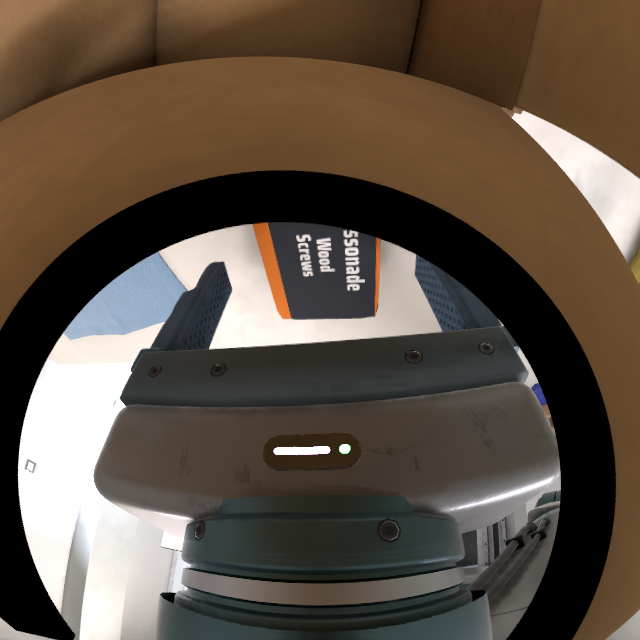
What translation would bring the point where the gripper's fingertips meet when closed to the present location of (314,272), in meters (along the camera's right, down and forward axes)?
(-0.004, 0.001, 0.017)

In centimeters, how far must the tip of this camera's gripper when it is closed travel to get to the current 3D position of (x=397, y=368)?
10.3

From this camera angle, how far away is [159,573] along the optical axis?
6.472 ft

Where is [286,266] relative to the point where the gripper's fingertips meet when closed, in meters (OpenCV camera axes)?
(-0.021, -0.002, 0.015)

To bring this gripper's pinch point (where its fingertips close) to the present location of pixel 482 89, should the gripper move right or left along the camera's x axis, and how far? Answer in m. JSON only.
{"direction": "right", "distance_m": 0.042}

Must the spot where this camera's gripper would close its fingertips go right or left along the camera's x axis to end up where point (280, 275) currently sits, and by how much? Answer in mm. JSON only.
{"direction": "left", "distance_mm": 25}

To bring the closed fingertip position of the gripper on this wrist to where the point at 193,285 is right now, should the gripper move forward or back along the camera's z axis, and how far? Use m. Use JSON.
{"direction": "forward", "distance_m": 0.101}

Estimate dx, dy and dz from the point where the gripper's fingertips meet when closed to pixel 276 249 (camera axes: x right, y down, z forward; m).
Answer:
(-0.025, -0.011, 0.006)

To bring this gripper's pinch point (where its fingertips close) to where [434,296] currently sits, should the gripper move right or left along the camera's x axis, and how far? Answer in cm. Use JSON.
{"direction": "right", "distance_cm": 5.3}

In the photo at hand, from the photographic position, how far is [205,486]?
4.8 cm

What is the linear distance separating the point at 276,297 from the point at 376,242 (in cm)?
7.6

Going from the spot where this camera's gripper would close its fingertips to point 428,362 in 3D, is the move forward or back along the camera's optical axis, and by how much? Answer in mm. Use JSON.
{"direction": "back", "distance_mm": 92}

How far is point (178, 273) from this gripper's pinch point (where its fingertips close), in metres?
0.16

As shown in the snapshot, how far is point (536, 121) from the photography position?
0.418 feet

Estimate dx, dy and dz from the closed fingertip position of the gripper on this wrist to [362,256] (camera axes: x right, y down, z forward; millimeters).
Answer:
(24, -7, 5)

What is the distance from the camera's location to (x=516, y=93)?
0.04m

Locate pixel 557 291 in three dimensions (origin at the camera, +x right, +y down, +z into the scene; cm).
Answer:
(1.5, -0.2, 1.5)

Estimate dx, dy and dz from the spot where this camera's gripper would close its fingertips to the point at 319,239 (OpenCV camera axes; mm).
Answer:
(-1, -15, -1)

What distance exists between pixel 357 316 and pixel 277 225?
0.09 metres

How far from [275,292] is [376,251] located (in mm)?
71
